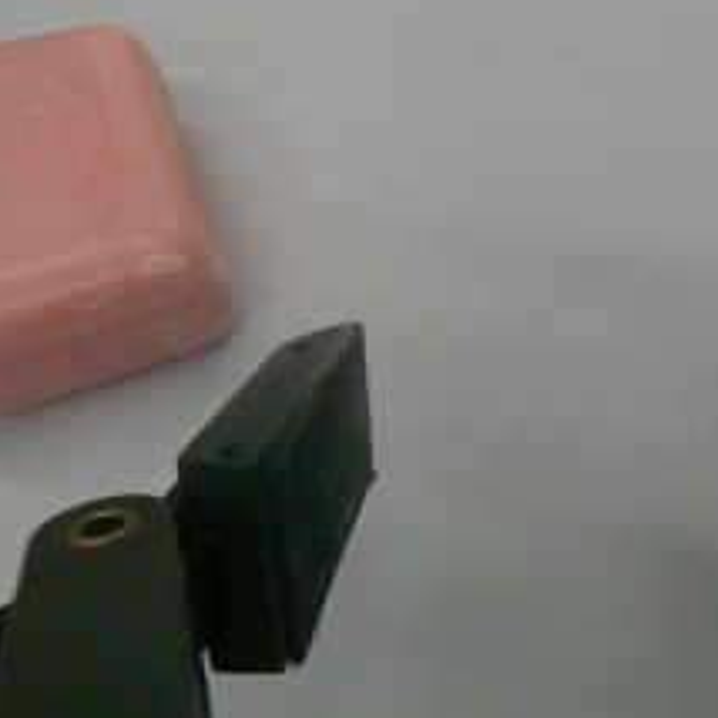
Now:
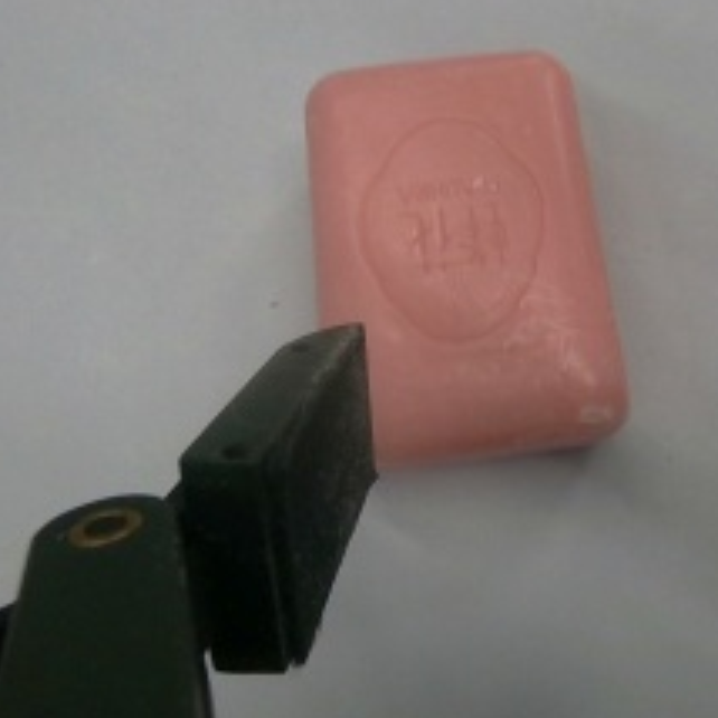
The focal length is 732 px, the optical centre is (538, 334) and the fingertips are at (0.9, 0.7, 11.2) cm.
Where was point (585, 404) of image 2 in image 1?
[150, 254]
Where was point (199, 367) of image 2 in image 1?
out of view
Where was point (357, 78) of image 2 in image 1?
out of view
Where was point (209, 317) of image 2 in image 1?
out of view
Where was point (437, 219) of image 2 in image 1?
out of view
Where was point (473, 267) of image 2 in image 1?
[28, 172]
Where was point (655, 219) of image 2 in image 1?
[269, 160]
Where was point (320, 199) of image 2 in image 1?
out of view
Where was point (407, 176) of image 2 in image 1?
out of view
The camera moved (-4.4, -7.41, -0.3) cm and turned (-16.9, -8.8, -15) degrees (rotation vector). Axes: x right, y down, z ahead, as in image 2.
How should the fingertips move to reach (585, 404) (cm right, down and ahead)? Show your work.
Match in image 1: (150, 254)
Lens distortion: small
Corrected for the turn = (150, 254) rotated by (16.9, 8.8, 15) degrees = (317, -53)
Shift in y = -53 - 404 = -457 px
Pixels from centre = -53 - 334 = -387 px
Depth = (focal length × move down - pixels from centre × move ahead) / shift = (732 × (-7.41) - (-387) × (-0.3)) / (-457) = (-5424.12 - 116.1) / (-457) = -5540.22 / (-457) = 12.1 cm
Right of the camera = (x - centre x) × depth / focal length = (585 - 538) × 12.1 / 732 = 0.8 cm
Down from the camera = (y - centre y) × depth / focal length = (404 - 334) × 12.1 / 732 = 1.2 cm
From the fingertips = (right, down, depth) - fingertips = (0.8, 1.2, 12.1) - (0.9, 0.7, 11.2) = (-0.1, 0.5, 0.9) cm
Between the fingers? maybe
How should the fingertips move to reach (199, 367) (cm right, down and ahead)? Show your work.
Match in image 1: out of view, so can't triangulate
Estimated depth ≈ 15.0 cm
Right of the camera = (x - centre x) × depth / focal length = (199 - 538) × 15.0 / 732 = -6.9 cm
Down from the camera = (y - centre y) × depth / focal length = (367 - 334) × 15.0 / 732 = 0.7 cm
From the fingertips = (right, down, depth) - fingertips = (-6.9, 0.7, 15.0) - (0.9, 0.7, 11.2) = (-7.8, 0.0, 3.8) cm
Between the fingers? no
